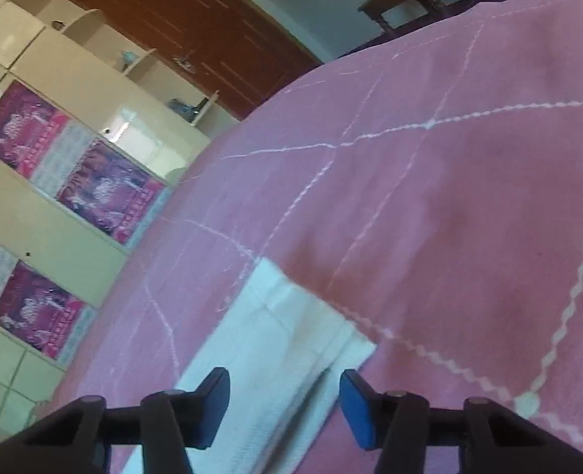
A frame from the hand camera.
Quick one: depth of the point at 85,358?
Roughly 854 mm.

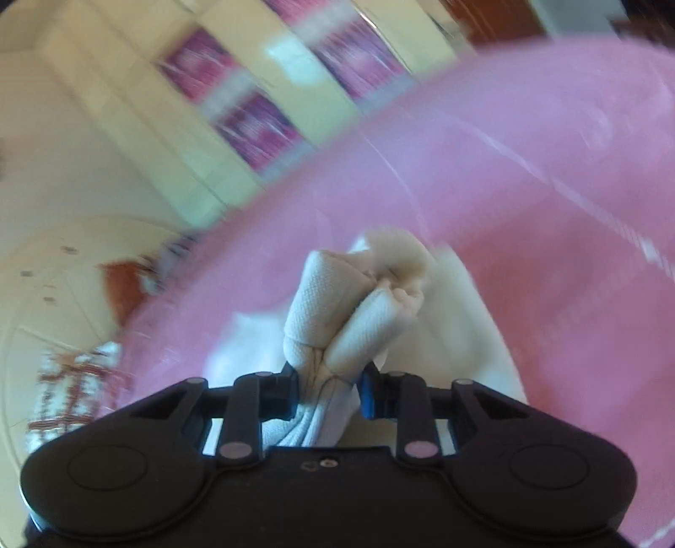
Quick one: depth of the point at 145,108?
Roughly 1527 mm.

